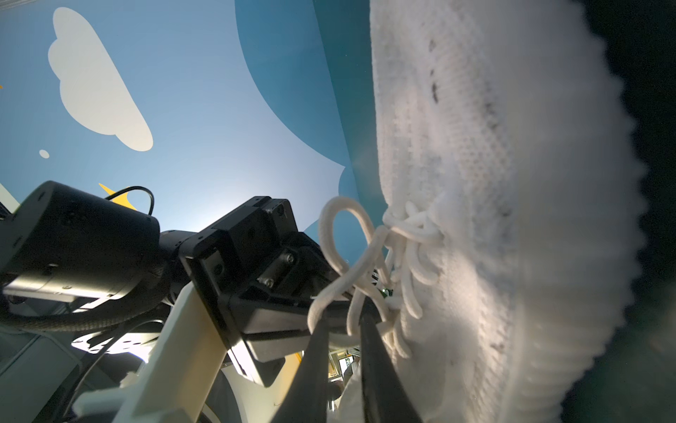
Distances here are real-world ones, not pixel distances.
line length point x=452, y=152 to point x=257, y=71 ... 0.660 meters
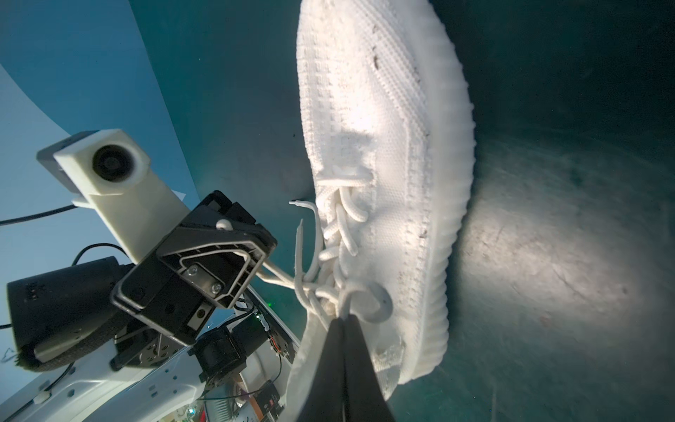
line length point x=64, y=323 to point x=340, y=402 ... 0.232 meters
